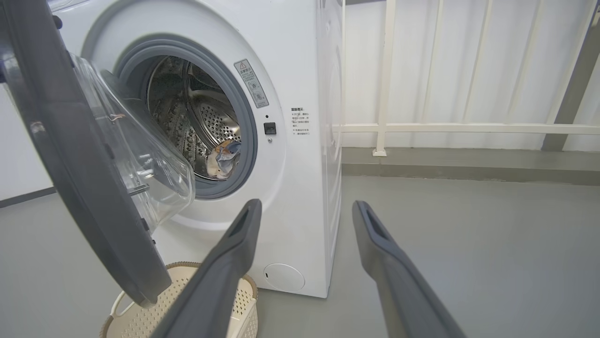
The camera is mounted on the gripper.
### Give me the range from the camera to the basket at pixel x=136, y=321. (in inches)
19.0

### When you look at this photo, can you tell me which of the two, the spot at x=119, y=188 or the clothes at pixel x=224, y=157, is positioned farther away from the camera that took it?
clothes at pixel x=224, y=157

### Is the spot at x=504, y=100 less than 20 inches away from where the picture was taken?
No.

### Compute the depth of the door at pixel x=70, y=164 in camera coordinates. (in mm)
173

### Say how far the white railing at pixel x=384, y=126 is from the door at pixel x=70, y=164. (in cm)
114.0

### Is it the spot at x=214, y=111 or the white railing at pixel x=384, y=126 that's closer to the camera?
spot at x=214, y=111

